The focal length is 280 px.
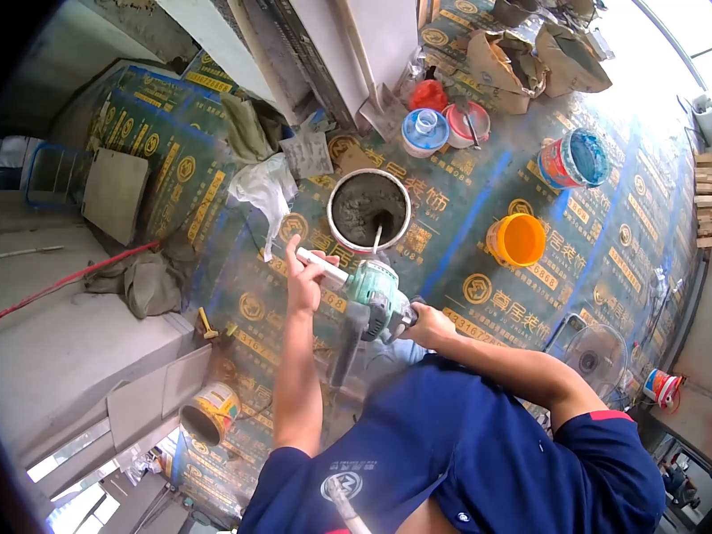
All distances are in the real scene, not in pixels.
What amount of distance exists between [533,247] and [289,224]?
121.9cm

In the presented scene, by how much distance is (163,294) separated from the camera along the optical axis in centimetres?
133.1

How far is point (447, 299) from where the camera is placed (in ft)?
4.39

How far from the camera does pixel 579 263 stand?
48.80 inches

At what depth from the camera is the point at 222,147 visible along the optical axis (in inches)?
52.46

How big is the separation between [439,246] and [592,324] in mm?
1215

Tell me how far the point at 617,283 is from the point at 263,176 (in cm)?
227.0

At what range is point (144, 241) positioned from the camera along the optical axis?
1.38 m

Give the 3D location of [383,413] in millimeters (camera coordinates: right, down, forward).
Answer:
(35, 208, 349)

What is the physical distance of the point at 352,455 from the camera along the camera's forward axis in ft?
0.89

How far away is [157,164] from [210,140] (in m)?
0.46

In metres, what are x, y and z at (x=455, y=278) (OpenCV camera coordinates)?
(0.503, 0.058, 1.321)

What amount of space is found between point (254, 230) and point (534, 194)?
60.26 inches

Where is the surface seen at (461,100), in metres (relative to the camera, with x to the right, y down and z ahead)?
(0.468, -0.782, 1.032)

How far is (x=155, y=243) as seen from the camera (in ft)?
4.59

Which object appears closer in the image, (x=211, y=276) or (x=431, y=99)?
(x=431, y=99)

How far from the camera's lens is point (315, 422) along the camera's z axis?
0.41m

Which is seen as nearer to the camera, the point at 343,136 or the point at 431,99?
the point at 431,99

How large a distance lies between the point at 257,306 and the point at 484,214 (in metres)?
1.29

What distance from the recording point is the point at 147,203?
1.35 metres
